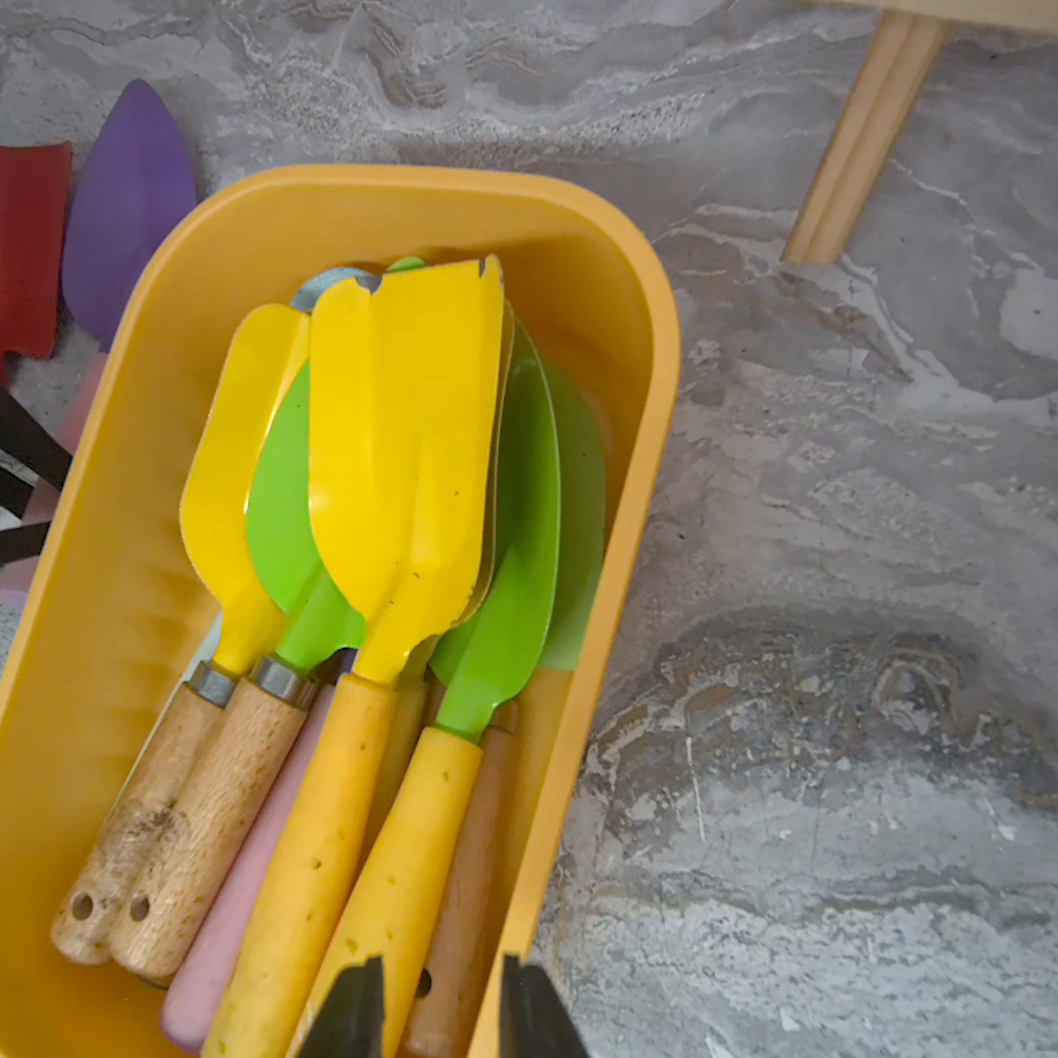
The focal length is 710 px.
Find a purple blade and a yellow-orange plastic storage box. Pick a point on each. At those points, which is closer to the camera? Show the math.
Purple blade: at (139, 192), depth ≈ 30.0 cm
Yellow-orange plastic storage box: at (61, 1022), depth ≈ 19.8 cm
Compare the depths: 19.8 < 30.0
Closer: yellow-orange plastic storage box
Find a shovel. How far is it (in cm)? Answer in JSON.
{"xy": [406, 346], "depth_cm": 18.4}
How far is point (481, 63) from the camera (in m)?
0.268
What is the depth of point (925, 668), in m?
0.188
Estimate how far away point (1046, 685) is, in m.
0.178
